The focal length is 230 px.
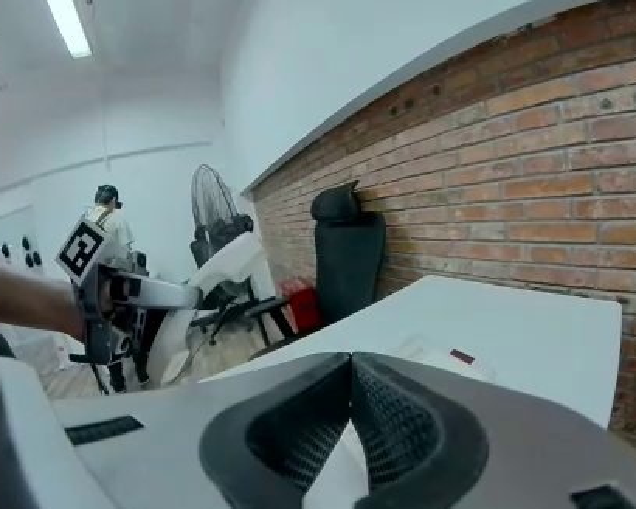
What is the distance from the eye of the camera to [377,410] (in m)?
0.08

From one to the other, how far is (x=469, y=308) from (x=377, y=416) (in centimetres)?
57.4

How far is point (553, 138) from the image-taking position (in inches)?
14.17

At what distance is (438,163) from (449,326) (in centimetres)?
51.4

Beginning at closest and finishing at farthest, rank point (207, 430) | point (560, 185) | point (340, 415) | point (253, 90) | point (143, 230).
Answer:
point (207, 430) → point (340, 415) → point (560, 185) → point (253, 90) → point (143, 230)

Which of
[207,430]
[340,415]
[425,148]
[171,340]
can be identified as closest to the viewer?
[207,430]

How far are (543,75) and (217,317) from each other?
10.374ft

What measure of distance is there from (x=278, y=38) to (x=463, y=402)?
5.645 ft

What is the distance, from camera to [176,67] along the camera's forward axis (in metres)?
2.34

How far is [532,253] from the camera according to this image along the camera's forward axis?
0.48 metres

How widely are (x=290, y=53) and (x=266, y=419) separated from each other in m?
1.48

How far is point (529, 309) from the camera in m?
0.42

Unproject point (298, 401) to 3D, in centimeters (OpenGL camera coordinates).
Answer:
(-0.8, -5.0, -7.5)

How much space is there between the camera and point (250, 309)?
3.771 feet

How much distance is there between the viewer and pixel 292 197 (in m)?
1.77

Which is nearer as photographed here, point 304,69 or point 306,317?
point 304,69

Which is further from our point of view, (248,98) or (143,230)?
(143,230)

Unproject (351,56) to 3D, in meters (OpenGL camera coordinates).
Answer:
(0.101, 0.713, -0.685)

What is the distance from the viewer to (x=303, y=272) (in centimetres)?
195.6

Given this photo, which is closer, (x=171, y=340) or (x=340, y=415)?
(x=340, y=415)

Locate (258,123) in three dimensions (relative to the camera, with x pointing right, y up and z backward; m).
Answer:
(-0.477, 0.991, -1.650)

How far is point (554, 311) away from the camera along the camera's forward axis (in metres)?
0.37

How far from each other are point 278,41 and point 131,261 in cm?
152.3
